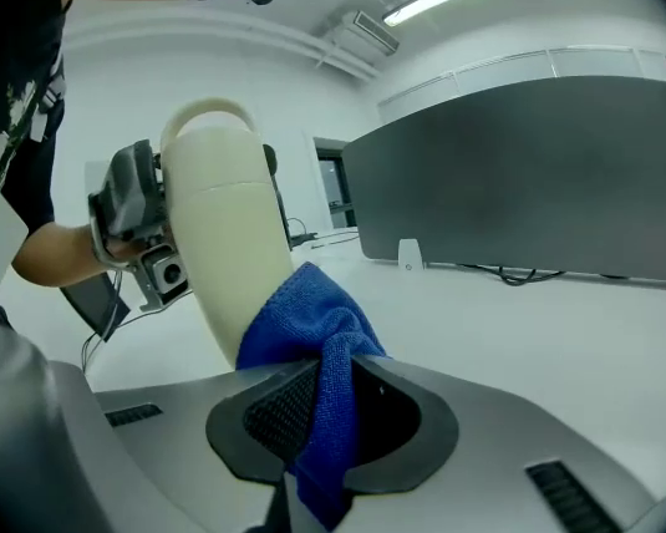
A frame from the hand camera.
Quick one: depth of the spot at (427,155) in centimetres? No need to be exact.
I'd say 24 cm.

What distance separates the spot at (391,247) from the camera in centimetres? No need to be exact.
Approximately 37 cm.

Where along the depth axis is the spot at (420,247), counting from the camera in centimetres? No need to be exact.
Looks like 32 cm.

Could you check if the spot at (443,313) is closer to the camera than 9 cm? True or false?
false

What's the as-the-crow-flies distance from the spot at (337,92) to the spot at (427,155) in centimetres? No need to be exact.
I'd say 282 cm.

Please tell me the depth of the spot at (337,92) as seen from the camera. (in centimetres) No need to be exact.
That's 200 cm.

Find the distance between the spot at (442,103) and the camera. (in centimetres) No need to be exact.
About 19 cm from the camera.

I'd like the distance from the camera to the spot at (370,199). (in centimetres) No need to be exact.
35 cm.

